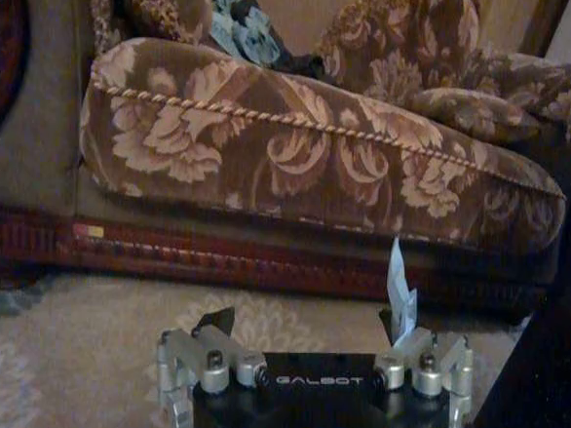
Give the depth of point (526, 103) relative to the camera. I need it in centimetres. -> 111.9 centimetres
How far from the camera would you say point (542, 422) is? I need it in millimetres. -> 575 millimetres
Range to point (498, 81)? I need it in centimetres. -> 132.6 centimetres
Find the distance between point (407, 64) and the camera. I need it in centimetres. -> 134.1 centimetres
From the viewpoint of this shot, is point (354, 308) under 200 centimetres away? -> yes
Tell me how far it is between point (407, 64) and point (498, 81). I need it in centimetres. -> 39.3 centimetres
